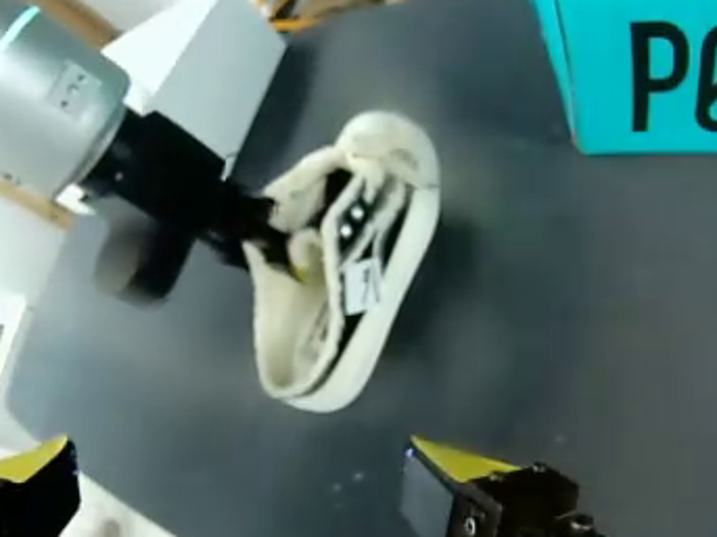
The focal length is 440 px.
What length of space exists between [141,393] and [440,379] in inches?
12.52

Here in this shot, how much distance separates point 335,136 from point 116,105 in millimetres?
291

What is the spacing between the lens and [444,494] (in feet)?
0.297

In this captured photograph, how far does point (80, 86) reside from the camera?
181mm

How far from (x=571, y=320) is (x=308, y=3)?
7.597 ft

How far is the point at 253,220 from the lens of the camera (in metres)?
0.313

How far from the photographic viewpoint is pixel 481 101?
403 millimetres

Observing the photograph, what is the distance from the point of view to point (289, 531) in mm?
291

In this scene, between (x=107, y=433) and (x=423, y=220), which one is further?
(x=107, y=433)

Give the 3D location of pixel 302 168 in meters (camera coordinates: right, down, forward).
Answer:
(-0.041, -0.076, 0.329)

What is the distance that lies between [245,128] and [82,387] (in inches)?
15.84

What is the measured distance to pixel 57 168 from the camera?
0.190 m

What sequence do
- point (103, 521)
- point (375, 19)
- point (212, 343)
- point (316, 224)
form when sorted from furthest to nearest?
point (103, 521) → point (375, 19) → point (212, 343) → point (316, 224)

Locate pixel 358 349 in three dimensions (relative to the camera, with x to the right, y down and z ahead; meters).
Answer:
(0.001, 0.056, 0.307)

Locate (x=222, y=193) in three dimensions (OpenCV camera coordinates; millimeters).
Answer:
(-87, -50, 275)

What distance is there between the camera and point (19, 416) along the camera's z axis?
515 millimetres

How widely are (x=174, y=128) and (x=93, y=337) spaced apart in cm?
39.4

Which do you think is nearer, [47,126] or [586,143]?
[47,126]

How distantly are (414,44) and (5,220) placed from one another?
141.6 centimetres

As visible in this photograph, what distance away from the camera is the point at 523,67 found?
0.398 meters

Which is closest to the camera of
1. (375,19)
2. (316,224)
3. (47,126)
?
(47,126)

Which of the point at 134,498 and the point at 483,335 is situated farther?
the point at 134,498

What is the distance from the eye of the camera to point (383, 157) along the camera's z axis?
325 mm
